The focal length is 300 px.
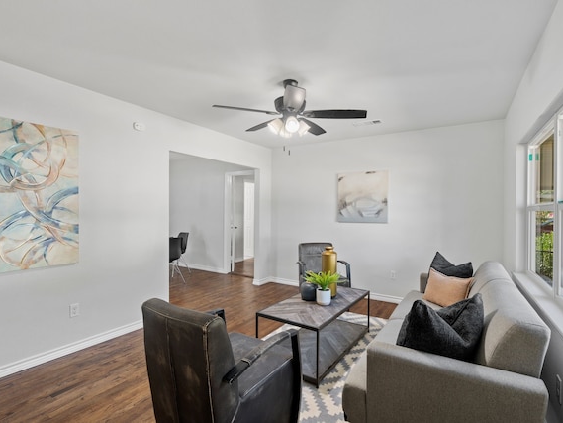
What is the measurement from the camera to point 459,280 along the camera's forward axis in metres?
2.69

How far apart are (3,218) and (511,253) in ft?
15.4

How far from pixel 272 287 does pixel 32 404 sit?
136 inches

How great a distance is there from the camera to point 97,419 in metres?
1.98

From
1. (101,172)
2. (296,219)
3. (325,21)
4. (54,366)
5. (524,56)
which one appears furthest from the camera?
(296,219)

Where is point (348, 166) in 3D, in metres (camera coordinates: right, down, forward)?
(1.08, -0.71, 4.77)

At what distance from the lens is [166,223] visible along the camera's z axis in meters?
3.79

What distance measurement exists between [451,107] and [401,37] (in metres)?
1.70

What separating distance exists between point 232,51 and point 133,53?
0.76 meters

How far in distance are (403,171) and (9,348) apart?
4688mm

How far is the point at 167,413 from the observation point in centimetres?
153

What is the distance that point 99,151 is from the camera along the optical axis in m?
3.10

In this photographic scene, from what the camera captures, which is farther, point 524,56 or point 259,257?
point 259,257

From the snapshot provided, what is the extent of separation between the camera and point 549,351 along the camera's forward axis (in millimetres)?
1781

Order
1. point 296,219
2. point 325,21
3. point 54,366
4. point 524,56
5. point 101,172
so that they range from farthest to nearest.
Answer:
point 296,219 > point 101,172 > point 54,366 > point 524,56 > point 325,21

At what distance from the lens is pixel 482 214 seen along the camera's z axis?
3.78 m

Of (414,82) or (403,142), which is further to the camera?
(403,142)

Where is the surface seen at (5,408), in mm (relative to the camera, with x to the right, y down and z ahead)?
(-1877, 1342, 2101)

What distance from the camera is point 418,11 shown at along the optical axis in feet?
5.65

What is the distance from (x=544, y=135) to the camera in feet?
7.67

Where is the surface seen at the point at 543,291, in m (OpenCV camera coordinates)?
(1.99, 0.61, 2.22)

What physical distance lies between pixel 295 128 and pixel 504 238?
2924 millimetres
